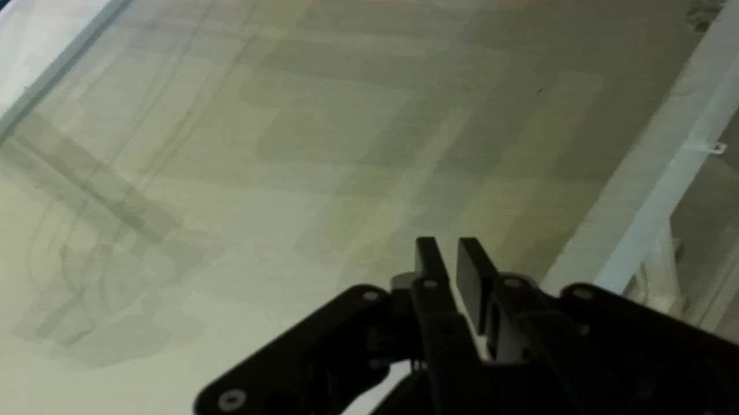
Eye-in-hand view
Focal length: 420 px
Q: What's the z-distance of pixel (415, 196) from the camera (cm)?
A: About 59.1cm from the camera.
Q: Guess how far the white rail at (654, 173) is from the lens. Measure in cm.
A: Somewhere near 25.4cm.
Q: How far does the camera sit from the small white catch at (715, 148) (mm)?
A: Approximately 273mm.
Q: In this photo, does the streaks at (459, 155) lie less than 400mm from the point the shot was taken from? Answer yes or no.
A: no
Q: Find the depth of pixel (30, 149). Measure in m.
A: Depth: 0.525m.
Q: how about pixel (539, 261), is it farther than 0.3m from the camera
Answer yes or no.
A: yes
